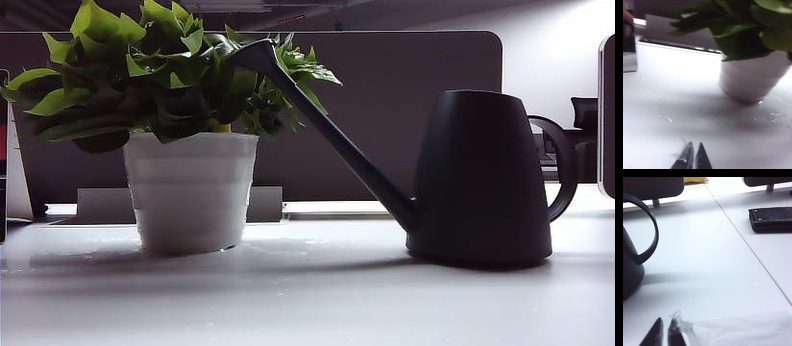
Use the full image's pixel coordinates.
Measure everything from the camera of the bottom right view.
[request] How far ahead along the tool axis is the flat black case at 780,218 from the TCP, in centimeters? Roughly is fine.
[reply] The approach depth from the fingertips to the flat black case at 780,218 is about 33 cm.
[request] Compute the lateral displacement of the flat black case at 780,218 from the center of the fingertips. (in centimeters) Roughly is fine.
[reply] To be in line with the flat black case at 780,218, the fingertips should slide 22 cm to the right.
